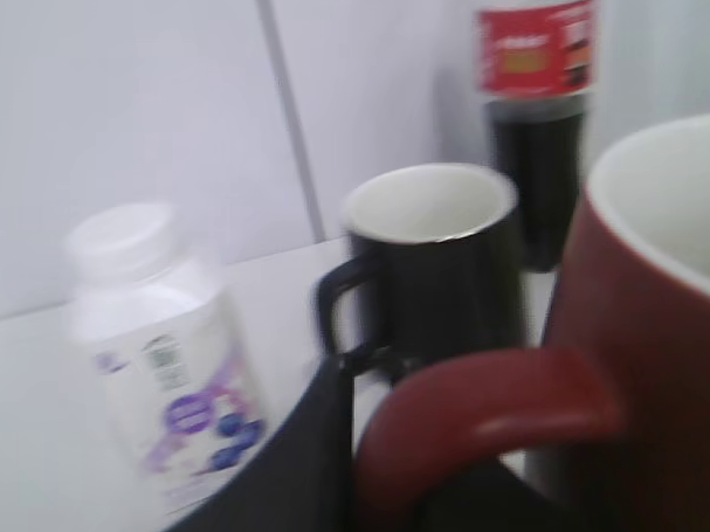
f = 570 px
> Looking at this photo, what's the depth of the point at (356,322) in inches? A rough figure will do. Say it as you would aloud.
eleven inches
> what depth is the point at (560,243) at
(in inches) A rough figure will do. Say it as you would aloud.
fourteen inches
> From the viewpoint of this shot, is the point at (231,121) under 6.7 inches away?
no
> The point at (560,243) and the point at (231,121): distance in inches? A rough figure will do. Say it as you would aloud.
nine inches
